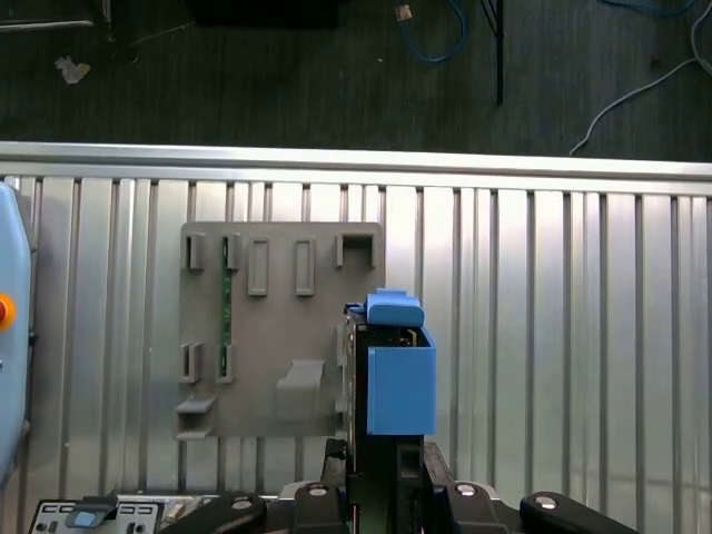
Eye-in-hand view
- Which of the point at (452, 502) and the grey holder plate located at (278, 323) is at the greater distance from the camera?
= grey holder plate located at (278, 323)
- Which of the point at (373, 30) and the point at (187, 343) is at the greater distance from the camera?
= point at (373, 30)
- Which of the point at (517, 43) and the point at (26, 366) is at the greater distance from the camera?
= point at (517, 43)
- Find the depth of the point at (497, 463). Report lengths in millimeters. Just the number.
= 455
